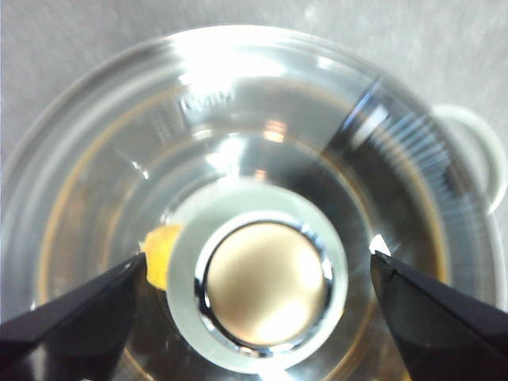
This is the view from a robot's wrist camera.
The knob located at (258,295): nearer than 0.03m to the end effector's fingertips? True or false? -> True.
